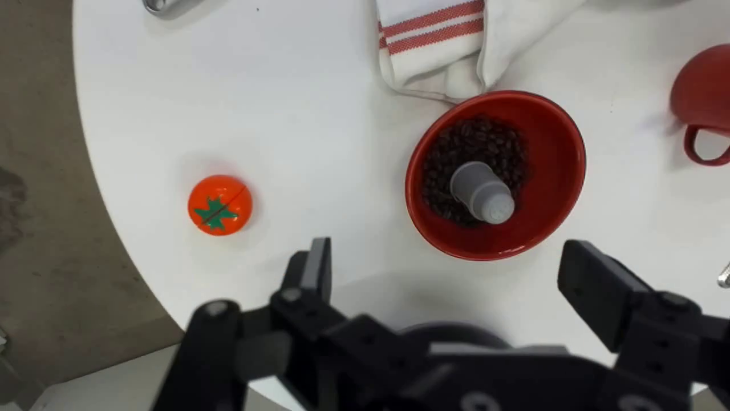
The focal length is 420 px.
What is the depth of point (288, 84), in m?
0.388
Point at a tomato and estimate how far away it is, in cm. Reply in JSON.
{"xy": [219, 206], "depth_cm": 38.7}
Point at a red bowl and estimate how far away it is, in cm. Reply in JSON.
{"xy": [551, 172], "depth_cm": 41.2}
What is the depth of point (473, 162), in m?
0.415
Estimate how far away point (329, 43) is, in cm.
37.6
